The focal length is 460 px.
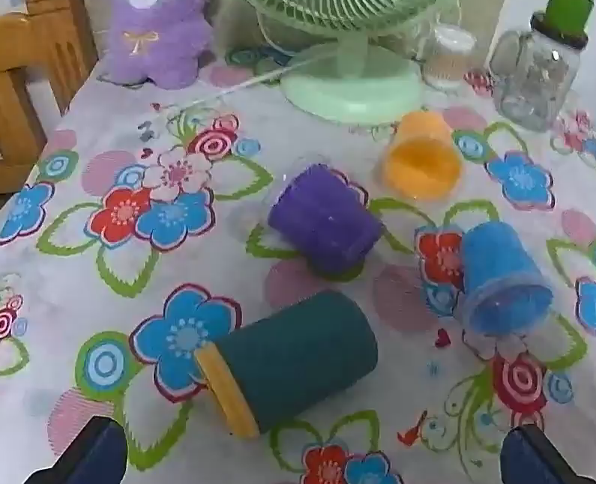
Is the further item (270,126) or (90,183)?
(270,126)

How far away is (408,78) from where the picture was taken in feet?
1.765

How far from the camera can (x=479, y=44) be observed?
1.925 feet

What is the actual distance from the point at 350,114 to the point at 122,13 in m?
0.299

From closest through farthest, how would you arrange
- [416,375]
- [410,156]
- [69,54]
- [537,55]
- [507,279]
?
[507,279] → [416,375] → [410,156] → [537,55] → [69,54]

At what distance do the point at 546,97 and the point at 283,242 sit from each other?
366mm

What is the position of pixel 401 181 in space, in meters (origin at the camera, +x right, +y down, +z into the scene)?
(0.099, -0.059, 0.433)

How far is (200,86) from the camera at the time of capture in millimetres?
547

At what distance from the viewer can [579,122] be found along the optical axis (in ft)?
1.820

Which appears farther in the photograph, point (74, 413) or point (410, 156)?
point (410, 156)

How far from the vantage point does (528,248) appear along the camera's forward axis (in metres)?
0.404

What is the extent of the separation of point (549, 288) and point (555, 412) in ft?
0.326

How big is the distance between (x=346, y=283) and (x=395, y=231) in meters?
0.075

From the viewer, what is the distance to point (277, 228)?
0.367m

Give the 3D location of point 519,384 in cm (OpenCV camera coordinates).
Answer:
(17.3, 10.8, 31.7)

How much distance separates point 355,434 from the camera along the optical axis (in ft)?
0.971

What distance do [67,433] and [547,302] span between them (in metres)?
0.377

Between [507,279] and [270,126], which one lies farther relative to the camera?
[270,126]

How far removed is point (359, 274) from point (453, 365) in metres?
0.107

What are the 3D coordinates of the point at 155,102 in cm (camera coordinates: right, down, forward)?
(-17.3, -17.3, 52.6)

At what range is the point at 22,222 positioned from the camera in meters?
0.407

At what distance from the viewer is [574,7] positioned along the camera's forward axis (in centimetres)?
39.6

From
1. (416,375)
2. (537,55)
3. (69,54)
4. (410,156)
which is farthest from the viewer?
(69,54)
